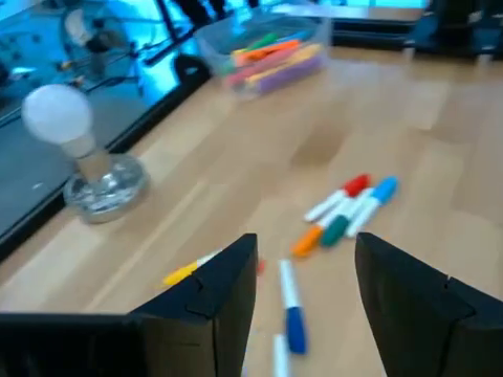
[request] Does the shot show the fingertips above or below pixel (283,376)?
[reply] above
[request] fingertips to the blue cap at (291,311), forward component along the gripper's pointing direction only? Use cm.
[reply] 13.4 cm
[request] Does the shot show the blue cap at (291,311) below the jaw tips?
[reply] yes
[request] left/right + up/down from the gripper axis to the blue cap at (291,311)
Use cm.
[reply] 1.0 cm to the right, 13.4 cm down
